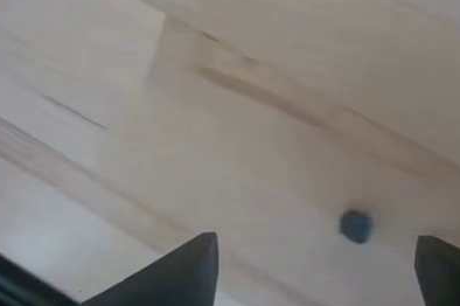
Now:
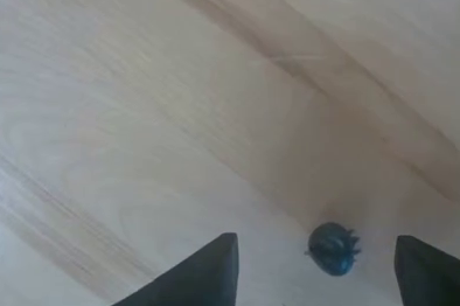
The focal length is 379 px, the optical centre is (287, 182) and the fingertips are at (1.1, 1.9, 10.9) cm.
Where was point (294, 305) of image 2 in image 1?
[336, 269]
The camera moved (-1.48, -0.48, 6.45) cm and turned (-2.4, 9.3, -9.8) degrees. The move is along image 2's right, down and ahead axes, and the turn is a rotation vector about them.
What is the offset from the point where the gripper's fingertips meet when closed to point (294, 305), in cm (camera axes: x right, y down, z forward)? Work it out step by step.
In image 1: (336, 269)
Lens distortion: small
With the camera's turn undone = (336, 269) rotated by (2.4, -9.3, 9.8) degrees = (260, 254)
Parallax in y = 254 - 305 = -51 px
Pixels from centre = 254 - 182 = 72 px
Depth = (focal length * move down - pixels from centre * move ahead) / parallax = (379 * (-0.48) - 72 * 6.45) / (-51) = (-181.92 - 464.4) / (-51) = -646.32 / (-51) = 12.7 cm
Right of the camera = (x - centre x) * depth / focal length = (294 - 287) * 12.7 / 379 = 0.2 cm
Down from the camera = (y - centre y) * depth / focal length = (305 - 182) * 12.7 / 379 = 4.1 cm
From the fingertips = (right, down, depth) - fingertips = (0.2, 4.1, 12.7) - (1.1, 1.9, 10.9) = (-0.9, 2.2, 1.8) cm
Between the fingers? no
